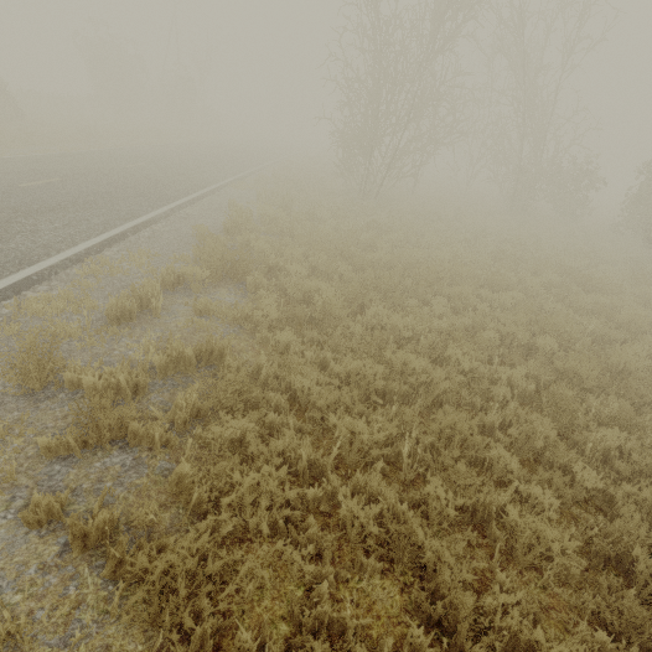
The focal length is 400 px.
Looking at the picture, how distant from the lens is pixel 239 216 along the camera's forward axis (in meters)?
10.9

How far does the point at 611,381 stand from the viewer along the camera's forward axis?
614 cm

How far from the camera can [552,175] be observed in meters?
21.4

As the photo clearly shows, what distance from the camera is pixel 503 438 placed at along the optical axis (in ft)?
15.9

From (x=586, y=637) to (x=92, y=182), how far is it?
15.5m

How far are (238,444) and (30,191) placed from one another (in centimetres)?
1071

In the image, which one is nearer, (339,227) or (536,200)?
(339,227)

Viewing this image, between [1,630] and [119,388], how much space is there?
244 cm

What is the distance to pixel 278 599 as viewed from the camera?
3.10 meters

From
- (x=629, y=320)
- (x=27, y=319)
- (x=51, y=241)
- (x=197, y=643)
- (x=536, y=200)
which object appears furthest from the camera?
(x=536, y=200)

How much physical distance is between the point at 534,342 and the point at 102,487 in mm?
7260

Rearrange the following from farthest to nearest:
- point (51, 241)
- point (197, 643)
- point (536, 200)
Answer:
point (536, 200) → point (51, 241) → point (197, 643)

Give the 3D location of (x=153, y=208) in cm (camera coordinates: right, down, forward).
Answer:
(-498, -338, 1173)

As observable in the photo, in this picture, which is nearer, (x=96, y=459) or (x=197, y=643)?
(x=197, y=643)

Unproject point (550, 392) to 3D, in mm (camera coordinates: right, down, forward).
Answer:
(3294, 970, 5660)

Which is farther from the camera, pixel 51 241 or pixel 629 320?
pixel 629 320

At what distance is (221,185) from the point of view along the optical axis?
1705 centimetres

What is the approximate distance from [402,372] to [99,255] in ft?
21.6

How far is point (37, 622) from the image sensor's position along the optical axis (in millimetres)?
2639

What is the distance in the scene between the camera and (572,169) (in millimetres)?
20966

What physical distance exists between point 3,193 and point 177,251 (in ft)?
16.4

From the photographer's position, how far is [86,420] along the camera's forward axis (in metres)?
3.87
